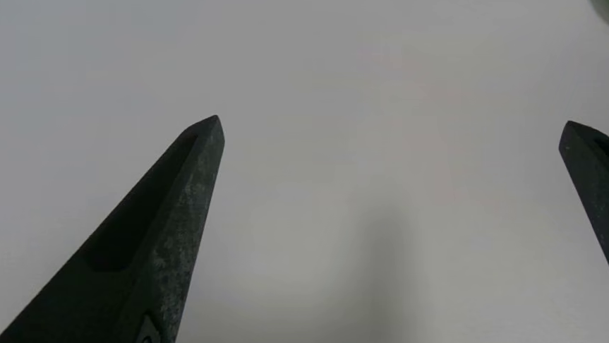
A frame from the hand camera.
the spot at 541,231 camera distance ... 203 millimeters
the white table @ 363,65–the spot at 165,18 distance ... 145 millimeters
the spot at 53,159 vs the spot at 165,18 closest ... The spot at 53,159
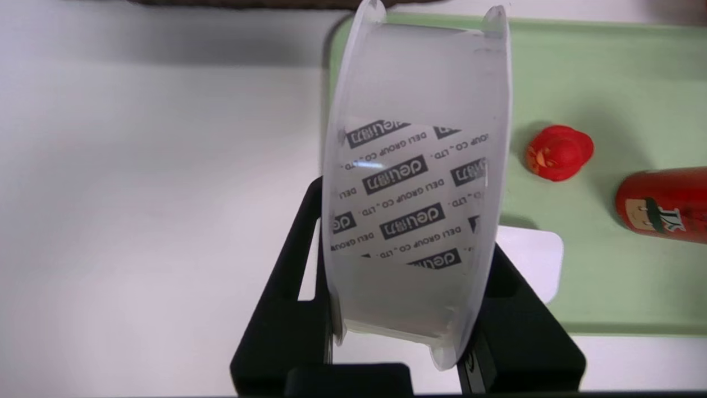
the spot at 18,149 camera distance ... 308 millimeters
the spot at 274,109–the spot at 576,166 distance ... 256 millimeters
